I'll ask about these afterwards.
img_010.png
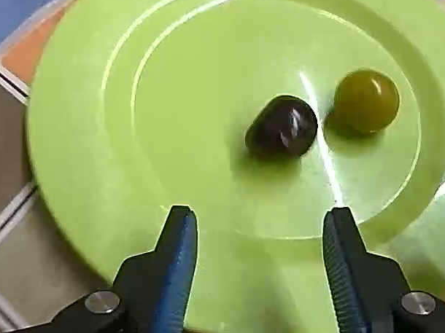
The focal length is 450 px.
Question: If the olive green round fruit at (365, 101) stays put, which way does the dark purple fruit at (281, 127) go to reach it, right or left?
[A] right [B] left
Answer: [A] right

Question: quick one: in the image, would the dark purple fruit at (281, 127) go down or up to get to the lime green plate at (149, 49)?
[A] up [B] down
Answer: [A] up

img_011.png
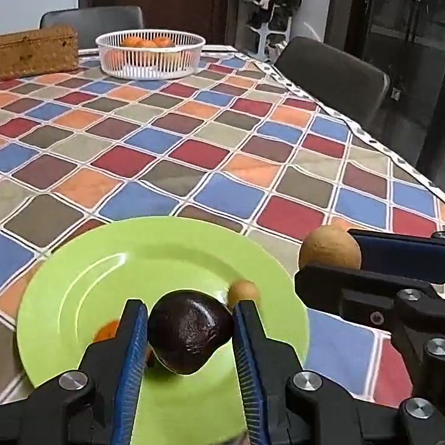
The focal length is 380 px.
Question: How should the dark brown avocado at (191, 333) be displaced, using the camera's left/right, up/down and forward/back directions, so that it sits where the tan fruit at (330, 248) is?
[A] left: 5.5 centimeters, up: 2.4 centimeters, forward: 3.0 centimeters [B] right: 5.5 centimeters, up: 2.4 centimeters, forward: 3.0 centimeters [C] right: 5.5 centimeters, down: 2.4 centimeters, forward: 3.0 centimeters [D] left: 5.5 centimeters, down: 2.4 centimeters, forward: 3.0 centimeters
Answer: [B] right: 5.5 centimeters, up: 2.4 centimeters, forward: 3.0 centimeters

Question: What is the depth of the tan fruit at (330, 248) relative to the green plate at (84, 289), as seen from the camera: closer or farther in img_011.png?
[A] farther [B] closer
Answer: [B] closer

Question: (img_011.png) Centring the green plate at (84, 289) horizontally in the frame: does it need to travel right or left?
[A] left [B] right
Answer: [B] right

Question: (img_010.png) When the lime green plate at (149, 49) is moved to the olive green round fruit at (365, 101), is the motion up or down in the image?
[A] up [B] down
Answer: [B] down

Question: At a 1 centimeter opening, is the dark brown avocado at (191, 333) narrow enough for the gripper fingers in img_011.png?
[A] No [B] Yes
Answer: [A] No

